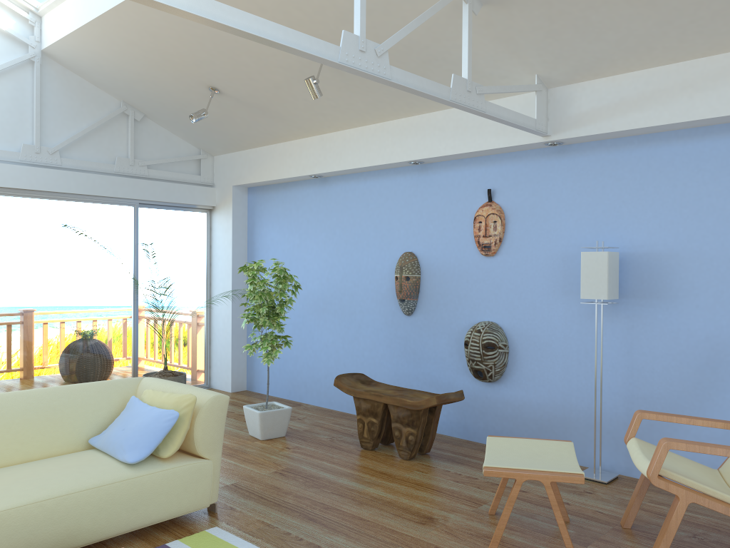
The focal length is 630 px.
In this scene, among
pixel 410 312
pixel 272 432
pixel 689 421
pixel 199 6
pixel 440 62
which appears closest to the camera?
pixel 199 6

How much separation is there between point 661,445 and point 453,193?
2.74 metres

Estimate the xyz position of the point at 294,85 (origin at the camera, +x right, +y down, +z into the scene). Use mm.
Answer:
(-569, -1512, 5069)

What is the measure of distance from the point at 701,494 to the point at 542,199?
7.63ft

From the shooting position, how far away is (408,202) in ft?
17.5

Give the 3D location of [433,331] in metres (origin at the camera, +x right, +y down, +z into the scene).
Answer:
(0.56, 0.47, 5.16)

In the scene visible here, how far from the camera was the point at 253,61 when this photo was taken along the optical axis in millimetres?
4882

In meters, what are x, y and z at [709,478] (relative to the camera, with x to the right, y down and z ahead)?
(1.65, 0.98, 3.02)

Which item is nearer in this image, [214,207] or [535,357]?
[535,357]

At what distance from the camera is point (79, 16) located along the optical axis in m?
5.08

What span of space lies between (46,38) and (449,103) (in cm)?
404

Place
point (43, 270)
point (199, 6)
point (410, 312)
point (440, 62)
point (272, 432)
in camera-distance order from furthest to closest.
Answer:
point (43, 270)
point (410, 312)
point (272, 432)
point (440, 62)
point (199, 6)

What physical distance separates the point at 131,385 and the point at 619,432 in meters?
3.11

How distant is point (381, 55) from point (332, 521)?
238 centimetres

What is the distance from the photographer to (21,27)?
18.2ft

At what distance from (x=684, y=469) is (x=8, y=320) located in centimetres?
525

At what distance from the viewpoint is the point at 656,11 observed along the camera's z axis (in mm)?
3377

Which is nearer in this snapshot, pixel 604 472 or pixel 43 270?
pixel 604 472

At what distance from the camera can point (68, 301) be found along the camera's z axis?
5.84 meters

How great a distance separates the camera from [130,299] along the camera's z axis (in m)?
6.29

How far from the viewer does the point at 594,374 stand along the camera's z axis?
425 centimetres

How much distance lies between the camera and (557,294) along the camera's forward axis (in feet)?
14.5

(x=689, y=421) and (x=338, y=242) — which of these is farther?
(x=338, y=242)
